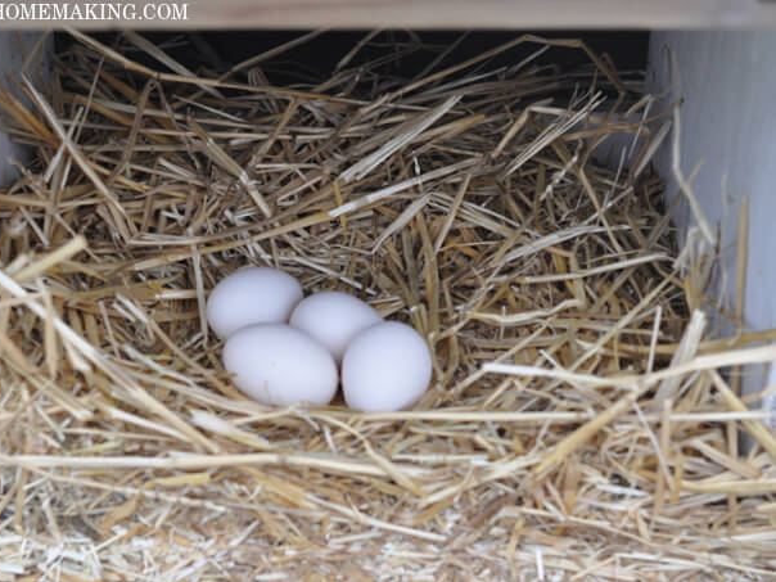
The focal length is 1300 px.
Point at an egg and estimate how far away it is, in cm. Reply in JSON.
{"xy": [280, 365], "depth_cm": 61.4}
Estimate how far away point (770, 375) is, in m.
0.584
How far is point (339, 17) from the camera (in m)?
0.520
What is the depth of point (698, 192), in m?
0.699
